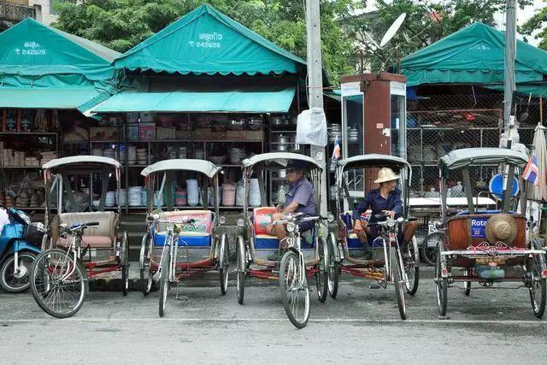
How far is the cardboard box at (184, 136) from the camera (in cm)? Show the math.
Endpoints: (175, 135), (192, 135)
True span ~ 36.7 cm
Span in pixels = 192 - 175 = 17 px
Focal length ~ 700 px
Depth = focal length * true span / span in pixels = 700 * 36.7 / 17 = 1511.2 cm
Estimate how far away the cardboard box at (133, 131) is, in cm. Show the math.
Endpoints: (133, 123), (133, 140)
True span ~ 37.6 cm
Span in pixels = 140 - 123 = 17 px
Depth = focal length * true span / span in pixels = 700 * 37.6 / 17 = 1548.2 cm
